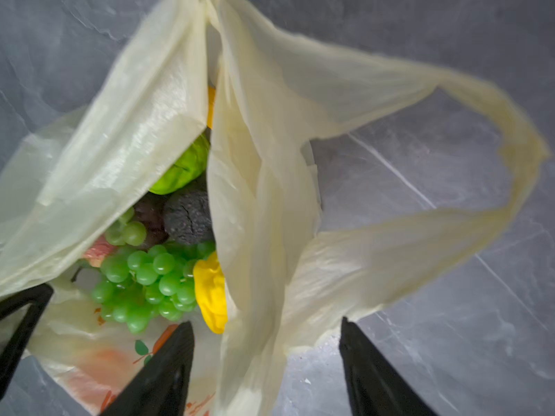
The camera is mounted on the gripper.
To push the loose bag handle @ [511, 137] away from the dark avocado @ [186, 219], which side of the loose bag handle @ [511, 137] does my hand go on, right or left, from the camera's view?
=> left
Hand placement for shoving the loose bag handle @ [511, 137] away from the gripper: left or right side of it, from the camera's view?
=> left
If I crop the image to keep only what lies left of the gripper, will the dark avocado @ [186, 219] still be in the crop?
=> yes
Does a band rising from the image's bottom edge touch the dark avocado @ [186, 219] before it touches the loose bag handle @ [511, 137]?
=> yes
